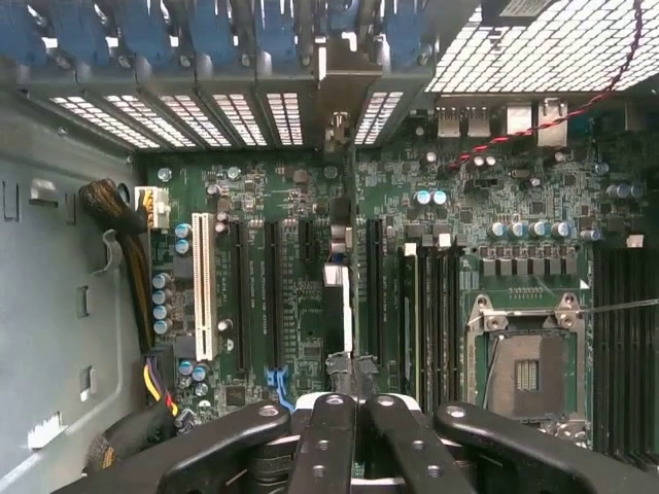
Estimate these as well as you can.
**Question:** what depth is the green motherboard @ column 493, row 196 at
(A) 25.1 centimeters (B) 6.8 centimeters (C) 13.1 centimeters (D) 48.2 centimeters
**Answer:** A

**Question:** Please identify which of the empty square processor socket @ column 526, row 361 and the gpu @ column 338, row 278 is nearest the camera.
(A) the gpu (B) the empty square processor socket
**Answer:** A

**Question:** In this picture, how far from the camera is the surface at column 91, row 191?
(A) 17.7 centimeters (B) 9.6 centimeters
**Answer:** A

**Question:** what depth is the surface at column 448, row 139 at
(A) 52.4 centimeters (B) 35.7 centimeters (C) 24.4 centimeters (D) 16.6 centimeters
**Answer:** C

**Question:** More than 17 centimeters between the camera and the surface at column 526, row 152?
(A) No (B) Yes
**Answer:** B

